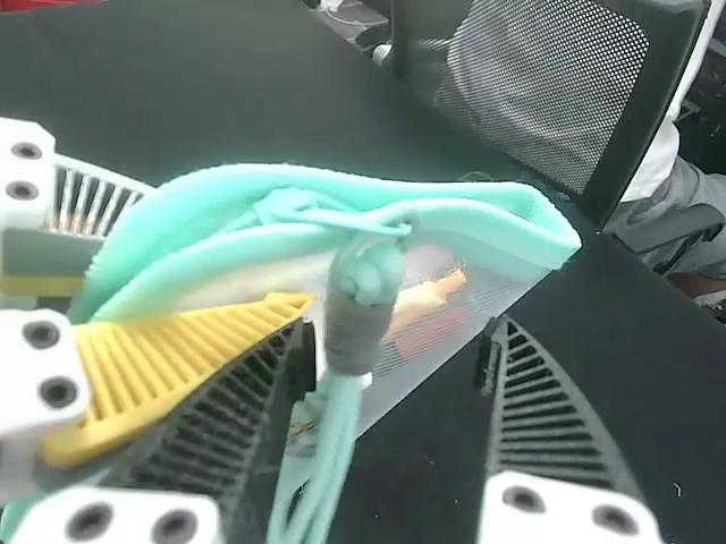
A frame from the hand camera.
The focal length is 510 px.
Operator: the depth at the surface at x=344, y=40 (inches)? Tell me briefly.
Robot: Approximately 25.2 inches.
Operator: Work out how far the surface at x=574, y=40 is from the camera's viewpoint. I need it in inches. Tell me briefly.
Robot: Roughly 20.9 inches from the viewpoint.
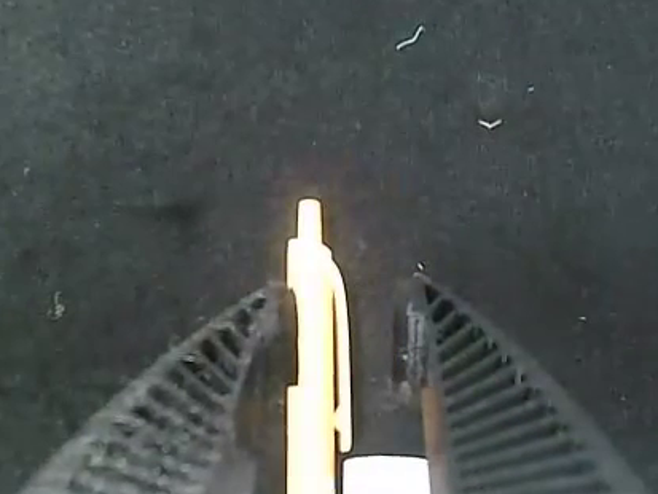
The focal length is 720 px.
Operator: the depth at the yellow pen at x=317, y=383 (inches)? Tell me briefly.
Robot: Approximately 6.1 inches.
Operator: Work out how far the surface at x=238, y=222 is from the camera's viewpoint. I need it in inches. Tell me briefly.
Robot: Roughly 7.3 inches from the viewpoint.
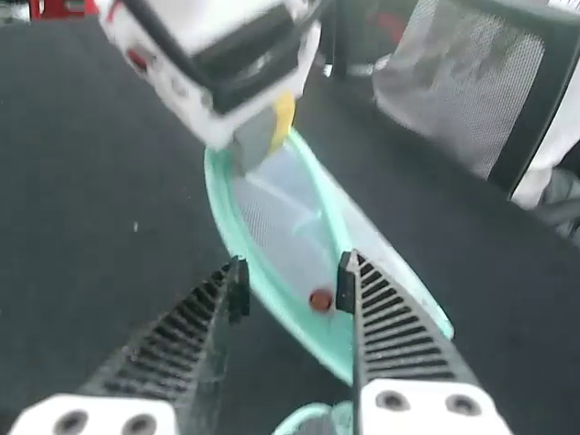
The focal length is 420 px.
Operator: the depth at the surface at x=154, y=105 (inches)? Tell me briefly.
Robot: Approximately 17.9 inches.
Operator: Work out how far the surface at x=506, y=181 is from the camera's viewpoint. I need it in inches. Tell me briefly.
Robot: Roughly 22.1 inches from the viewpoint.
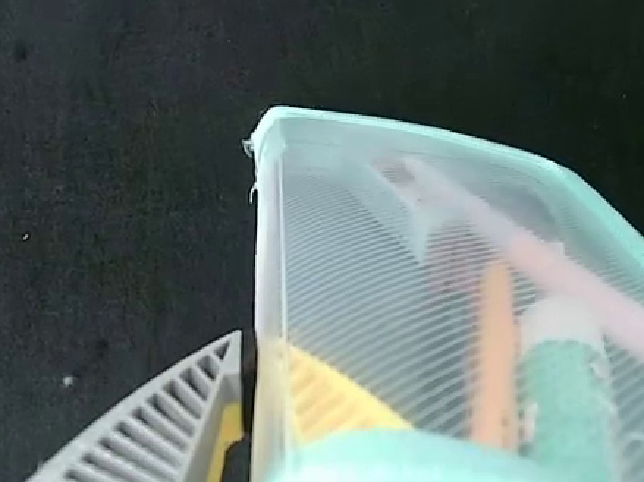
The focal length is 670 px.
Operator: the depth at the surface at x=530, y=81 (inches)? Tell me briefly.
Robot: Approximately 9.1 inches.
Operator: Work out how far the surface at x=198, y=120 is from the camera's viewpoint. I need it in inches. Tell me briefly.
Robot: Roughly 8.9 inches from the viewpoint.
